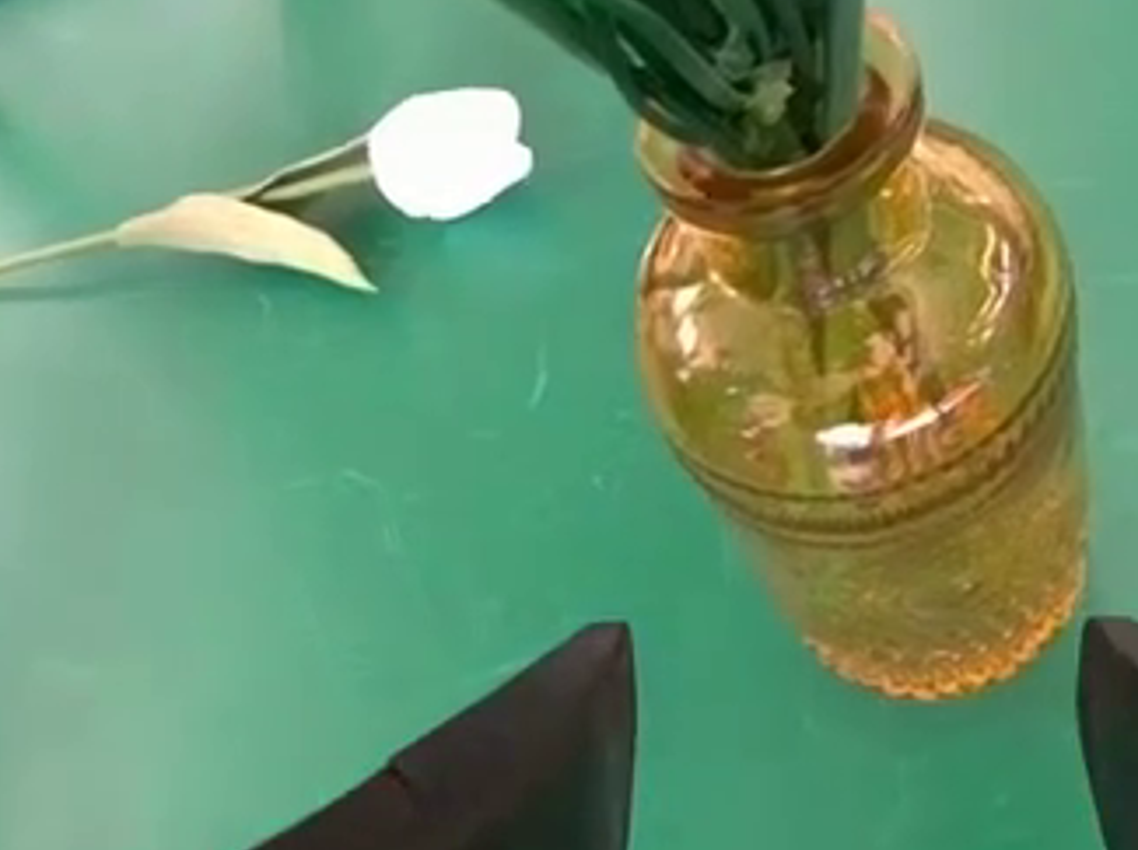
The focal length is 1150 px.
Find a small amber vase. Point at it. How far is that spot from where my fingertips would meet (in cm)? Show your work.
Where the fingertips would meet: pixel (855, 692), depth ≈ 10.9 cm
Small amber vase: pixel (852, 274), depth ≈ 13.9 cm
Forward = object depth − fingertip depth = 13.9 − 10.9 = 3.0 cm
Right of the fingertips ≈ 0.3 cm
Down from the fingertips ≈ -4.6 cm
Distance = √(forward² + right² + down²) = √(3.0² + 0.3² + (-4.6)²) = 5.5 cm
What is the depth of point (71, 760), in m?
0.279
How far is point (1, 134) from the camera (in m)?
0.427
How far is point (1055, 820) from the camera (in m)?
0.206
